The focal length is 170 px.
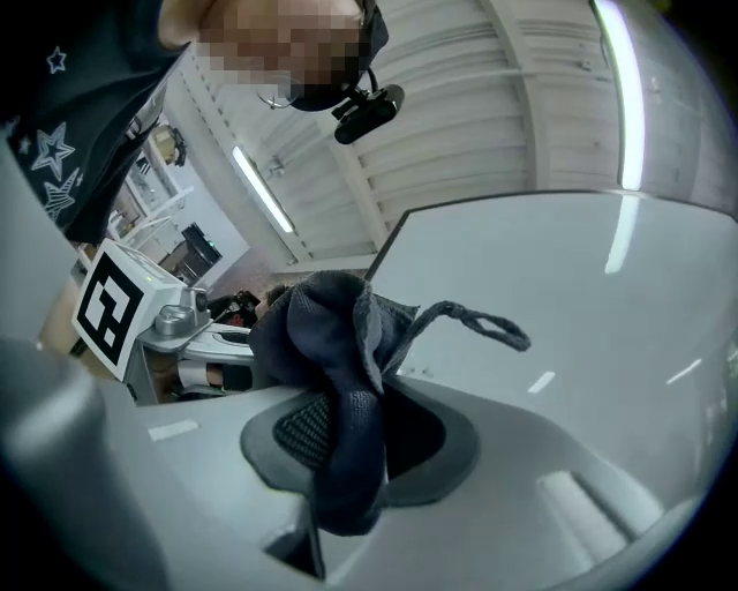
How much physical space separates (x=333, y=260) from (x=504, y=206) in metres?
2.077

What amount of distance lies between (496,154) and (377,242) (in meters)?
1.255

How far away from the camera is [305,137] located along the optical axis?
1.256 meters

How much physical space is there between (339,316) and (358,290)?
17 millimetres

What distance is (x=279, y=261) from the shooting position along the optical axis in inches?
104.09

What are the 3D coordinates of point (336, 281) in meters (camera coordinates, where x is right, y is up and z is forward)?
(-0.015, 0.007, 0.091)

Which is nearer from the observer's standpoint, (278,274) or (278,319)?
(278,319)

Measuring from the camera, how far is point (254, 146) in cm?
144.8

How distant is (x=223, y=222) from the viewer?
173.32 inches

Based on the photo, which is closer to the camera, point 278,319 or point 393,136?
point 278,319

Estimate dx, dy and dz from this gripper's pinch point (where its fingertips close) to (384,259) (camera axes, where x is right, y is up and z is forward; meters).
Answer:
(0.042, 0.114, 0.195)

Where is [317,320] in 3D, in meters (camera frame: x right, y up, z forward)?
(-0.024, -0.014, 0.088)

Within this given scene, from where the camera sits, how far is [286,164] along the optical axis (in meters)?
1.542

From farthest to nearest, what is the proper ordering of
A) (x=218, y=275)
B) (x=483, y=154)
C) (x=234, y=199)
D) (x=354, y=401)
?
(x=218, y=275) → (x=234, y=199) → (x=483, y=154) → (x=354, y=401)

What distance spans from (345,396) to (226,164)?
115.00 inches

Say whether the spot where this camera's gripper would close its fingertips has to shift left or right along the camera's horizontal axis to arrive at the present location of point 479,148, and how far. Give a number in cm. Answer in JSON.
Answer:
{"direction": "right", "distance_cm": 78.4}

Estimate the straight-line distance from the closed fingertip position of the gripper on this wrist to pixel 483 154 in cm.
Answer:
150.8

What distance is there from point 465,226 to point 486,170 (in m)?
1.245

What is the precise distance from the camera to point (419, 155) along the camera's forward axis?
1.076 metres

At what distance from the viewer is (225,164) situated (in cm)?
159.0

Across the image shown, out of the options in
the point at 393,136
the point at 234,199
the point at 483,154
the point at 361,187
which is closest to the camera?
the point at 483,154

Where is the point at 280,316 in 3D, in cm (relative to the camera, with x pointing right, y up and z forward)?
(-4.8, -1.3, 9.4)

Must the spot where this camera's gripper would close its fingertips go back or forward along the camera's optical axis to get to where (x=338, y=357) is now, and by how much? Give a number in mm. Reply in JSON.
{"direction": "back", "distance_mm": 22}

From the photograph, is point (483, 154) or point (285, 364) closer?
point (285, 364)

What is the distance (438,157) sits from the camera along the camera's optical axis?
1030 mm

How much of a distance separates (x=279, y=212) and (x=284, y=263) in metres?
1.192

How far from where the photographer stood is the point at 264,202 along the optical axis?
5.190 feet
